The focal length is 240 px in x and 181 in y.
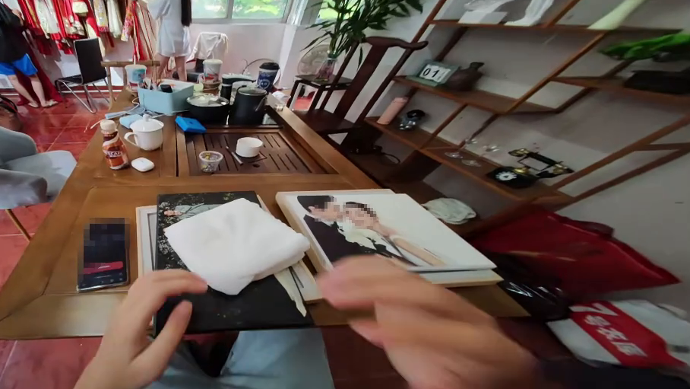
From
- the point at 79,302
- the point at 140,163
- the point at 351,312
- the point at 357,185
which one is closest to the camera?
the point at 351,312

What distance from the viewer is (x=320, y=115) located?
207.5 cm

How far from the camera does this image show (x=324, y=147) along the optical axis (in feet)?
3.005

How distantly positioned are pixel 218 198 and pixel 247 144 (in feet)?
1.231

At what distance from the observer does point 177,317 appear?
6.75 inches

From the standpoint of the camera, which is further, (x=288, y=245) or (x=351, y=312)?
(x=288, y=245)

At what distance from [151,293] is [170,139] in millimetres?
695

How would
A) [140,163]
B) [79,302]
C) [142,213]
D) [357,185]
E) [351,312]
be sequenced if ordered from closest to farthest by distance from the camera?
[351,312], [79,302], [142,213], [140,163], [357,185]

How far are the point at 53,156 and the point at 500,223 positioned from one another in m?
2.416

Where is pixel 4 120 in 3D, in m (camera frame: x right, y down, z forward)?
(-2.569, -0.851, 0.922)

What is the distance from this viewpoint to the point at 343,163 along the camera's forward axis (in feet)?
2.814

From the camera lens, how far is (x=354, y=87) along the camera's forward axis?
185.2 centimetres

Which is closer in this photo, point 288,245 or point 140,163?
point 288,245

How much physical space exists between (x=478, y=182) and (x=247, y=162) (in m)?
1.546

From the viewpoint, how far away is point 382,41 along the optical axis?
1696mm

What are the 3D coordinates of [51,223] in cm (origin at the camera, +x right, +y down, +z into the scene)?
(-50.2, 8.6, 27.2)

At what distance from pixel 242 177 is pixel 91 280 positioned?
1.458 ft

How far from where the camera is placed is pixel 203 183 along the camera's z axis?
21.19 inches

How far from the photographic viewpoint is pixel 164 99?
0.725m

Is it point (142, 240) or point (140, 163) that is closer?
point (142, 240)

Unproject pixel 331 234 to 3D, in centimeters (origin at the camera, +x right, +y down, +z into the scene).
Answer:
(-1.9, 9.2, 49.8)

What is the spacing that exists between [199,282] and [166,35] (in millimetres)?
2982

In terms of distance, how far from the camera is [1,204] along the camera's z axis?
41.4 centimetres
